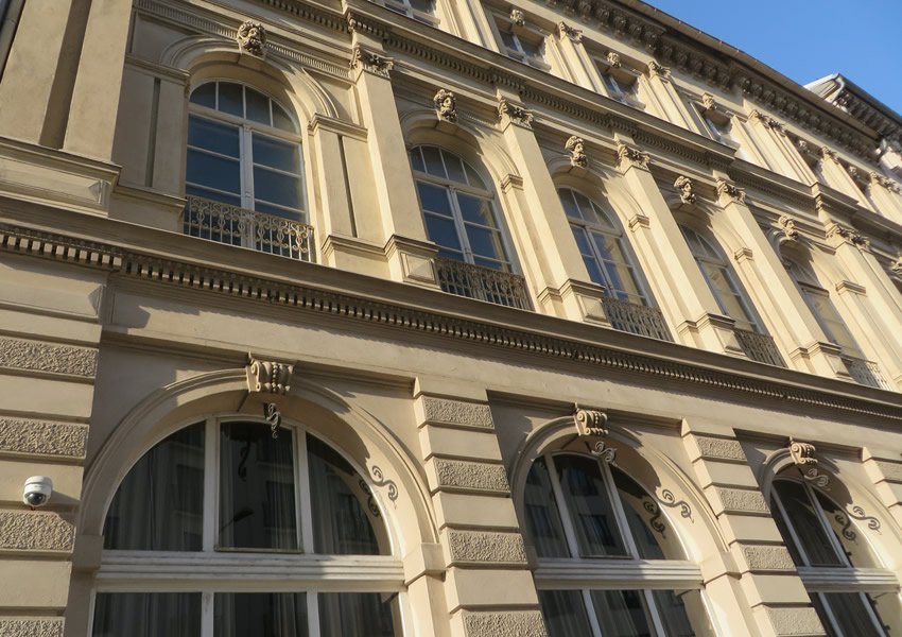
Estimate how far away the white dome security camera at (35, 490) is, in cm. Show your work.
Edges: (37, 475), (37, 508)
True span ≈ 23.9 cm
Apparent span = 508 - 475 = 33 px
Focal length ≈ 700 px
Distance from the camera = focal length * true span / apparent span = 700 * 23.9 / 33 = 507.0 cm
